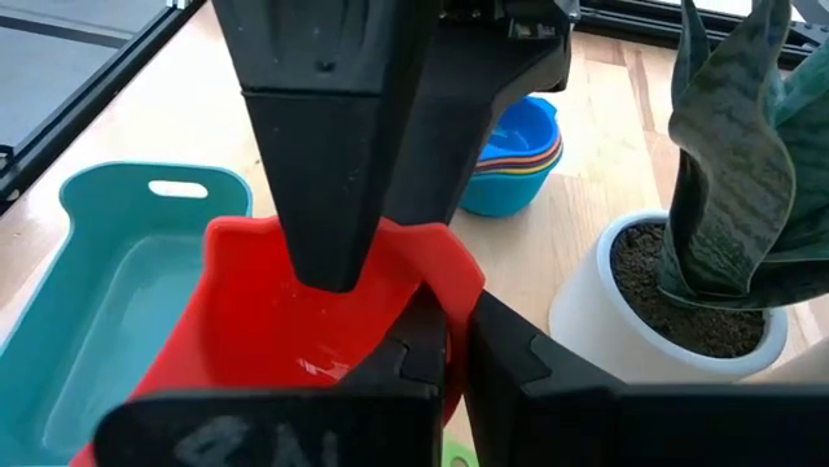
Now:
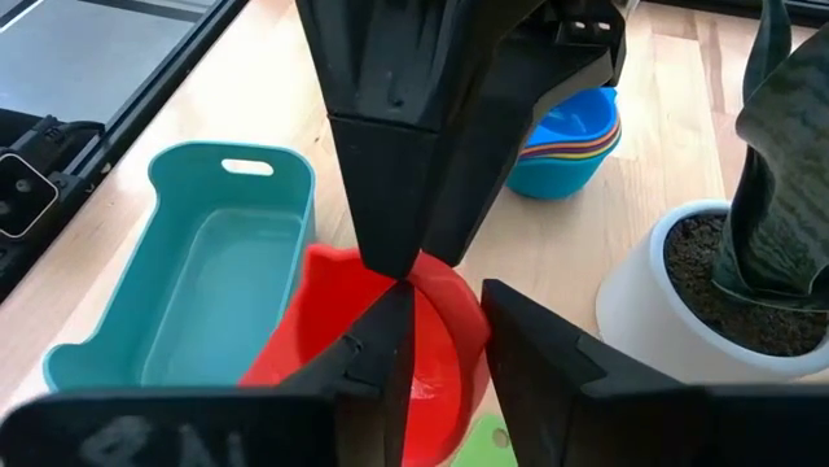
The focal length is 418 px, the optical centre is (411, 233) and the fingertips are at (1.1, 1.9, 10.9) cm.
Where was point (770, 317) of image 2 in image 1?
[712, 320]
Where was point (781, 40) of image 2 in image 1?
[700, 50]
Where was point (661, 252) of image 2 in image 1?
[608, 261]
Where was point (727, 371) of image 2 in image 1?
[677, 375]
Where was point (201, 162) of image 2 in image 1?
[124, 184]
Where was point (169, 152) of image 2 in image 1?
[85, 173]
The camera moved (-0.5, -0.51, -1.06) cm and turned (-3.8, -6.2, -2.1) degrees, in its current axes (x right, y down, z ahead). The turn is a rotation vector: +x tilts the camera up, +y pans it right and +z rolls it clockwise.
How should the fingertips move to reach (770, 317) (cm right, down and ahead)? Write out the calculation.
Match in image 1: (712, 320)
Lens distortion: small
With the camera's turn undone = (712, 320) rotated by (3.8, 6.2, 2.1) degrees = (779, 310)
Disparity in x = 779 - 770 = 9 px, too small to triangulate
Estimated depth ≈ 20.4 cm
Right of the camera ≈ 17.8 cm
Down from the camera ≈ 4.1 cm
Offset = (right, down, depth) - fingertips = (17.8, 4.1, 20.4) - (1.1, 1.9, 10.9) = (16.7, 2.2, 9.5) cm
Between the fingers? no
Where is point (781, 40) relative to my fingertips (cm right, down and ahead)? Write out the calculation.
Match in image 1: (700, 50)
Lens distortion: small
With the camera's turn undone = (700, 50) rotated by (3.8, 6.2, 2.1) degrees = (792, 10)
Disparity in y = 10 - 40 = -30 px
Pixels from centre = 10 - 233 = -223 px
Depth = (focal length * move down - pixels from centre * move ahead) / disparity = (418 * (-0.51) - (-223) * (-1.06)) / (-30) = (-213.18 - 236.38) / (-30) = -449.56 / (-30) = 15.0 cm
Right of the camera ≈ 13.5 cm
Down from the camera ≈ -7.0 cm
Offset = (right, down, depth) - fingertips = (13.5, -7.0, 15.0) - (1.1, 1.9, 10.9) = (12.4, -8.9, 4.1) cm
Between the fingers? no
